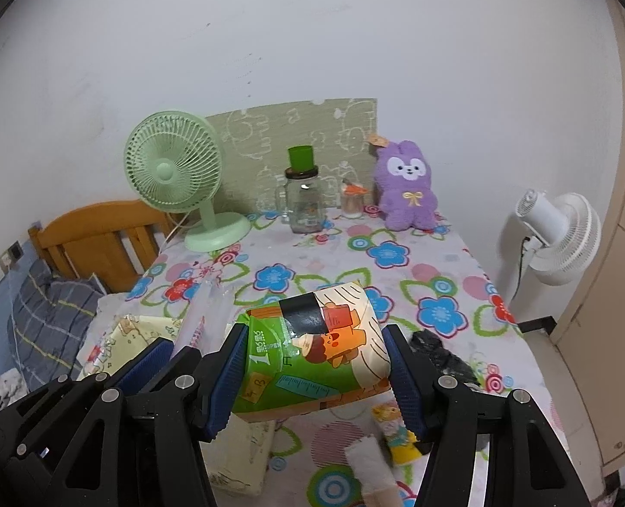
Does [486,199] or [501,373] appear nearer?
[501,373]

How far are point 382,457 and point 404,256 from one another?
360mm

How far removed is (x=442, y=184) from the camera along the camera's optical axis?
647 mm

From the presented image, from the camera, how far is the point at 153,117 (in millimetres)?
376

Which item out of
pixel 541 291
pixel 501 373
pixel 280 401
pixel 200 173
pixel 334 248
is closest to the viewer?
pixel 280 401

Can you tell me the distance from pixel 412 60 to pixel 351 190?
36.8 centimetres

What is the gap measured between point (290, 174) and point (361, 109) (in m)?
0.25

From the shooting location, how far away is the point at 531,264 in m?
0.58

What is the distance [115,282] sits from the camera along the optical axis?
838mm

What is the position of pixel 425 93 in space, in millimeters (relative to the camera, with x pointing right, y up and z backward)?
(272, 393, -521)

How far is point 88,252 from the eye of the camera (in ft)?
2.50

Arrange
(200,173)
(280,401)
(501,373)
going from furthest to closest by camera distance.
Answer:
(200,173)
(501,373)
(280,401)

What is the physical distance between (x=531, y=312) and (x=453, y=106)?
1.04 m

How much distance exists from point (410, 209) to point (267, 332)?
497mm

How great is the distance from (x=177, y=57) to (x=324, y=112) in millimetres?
417

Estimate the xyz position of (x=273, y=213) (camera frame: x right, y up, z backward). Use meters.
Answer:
(-0.104, 0.105, -0.694)

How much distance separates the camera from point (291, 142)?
61.4 cm

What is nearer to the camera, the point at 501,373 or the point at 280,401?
the point at 280,401

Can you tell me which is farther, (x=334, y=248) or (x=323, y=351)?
(x=334, y=248)

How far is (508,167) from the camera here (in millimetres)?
594

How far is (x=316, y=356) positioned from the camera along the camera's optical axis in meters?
0.10

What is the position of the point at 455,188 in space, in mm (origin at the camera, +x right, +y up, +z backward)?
(399, 184, -652)

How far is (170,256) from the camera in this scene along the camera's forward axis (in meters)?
0.57
